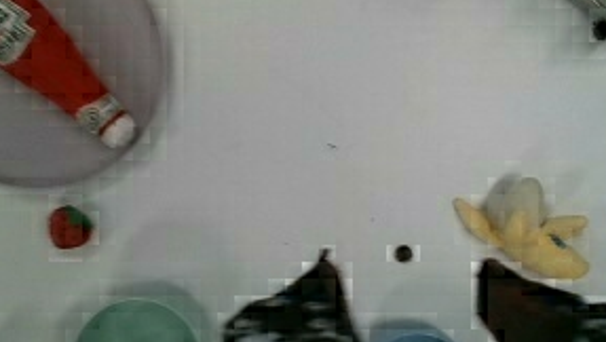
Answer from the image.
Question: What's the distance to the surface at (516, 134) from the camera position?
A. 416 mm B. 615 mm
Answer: B

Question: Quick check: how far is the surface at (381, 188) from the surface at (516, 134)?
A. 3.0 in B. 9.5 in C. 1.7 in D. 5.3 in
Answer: D

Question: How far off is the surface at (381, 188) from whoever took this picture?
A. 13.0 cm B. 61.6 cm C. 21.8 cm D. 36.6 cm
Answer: B

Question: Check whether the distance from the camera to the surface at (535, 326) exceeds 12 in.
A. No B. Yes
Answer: A

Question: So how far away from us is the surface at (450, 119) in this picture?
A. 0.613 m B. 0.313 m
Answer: A

